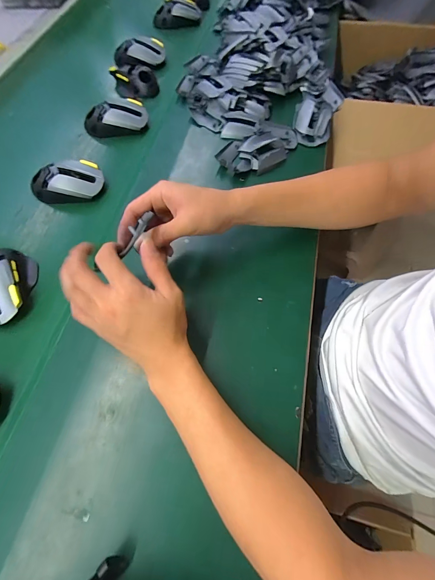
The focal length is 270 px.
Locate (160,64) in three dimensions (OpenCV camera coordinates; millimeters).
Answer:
(-122, -483, 583)

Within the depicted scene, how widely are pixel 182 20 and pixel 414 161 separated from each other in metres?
0.691

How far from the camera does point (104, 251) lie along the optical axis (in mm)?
255

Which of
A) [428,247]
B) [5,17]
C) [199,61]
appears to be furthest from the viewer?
[428,247]

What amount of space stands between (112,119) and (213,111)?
7.17 inches

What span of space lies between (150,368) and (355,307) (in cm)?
30.0

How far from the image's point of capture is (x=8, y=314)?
1.100 ft

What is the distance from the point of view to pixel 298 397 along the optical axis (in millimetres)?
312

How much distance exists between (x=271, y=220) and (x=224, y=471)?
27.0 centimetres

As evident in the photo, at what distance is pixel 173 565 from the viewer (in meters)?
0.244

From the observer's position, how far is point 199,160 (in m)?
0.472

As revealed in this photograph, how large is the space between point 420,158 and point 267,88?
35.0cm

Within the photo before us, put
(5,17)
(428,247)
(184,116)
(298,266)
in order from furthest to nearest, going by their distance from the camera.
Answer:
1. (428,247)
2. (5,17)
3. (184,116)
4. (298,266)

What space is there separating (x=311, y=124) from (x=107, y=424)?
0.576 m

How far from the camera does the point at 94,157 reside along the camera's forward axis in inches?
18.96

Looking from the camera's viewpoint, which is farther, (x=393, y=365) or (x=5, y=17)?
(x=5, y=17)

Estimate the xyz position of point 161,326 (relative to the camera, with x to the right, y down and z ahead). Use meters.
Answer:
(-0.051, 0.034, 0.253)

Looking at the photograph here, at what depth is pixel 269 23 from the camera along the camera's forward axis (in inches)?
23.26

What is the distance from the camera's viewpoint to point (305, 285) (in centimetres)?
41.7

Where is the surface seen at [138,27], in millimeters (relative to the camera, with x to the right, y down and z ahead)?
(-299, -988, 1026)

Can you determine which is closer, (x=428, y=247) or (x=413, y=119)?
(x=413, y=119)

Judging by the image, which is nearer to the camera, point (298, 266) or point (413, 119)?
point (298, 266)

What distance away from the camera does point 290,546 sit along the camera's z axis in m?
0.201
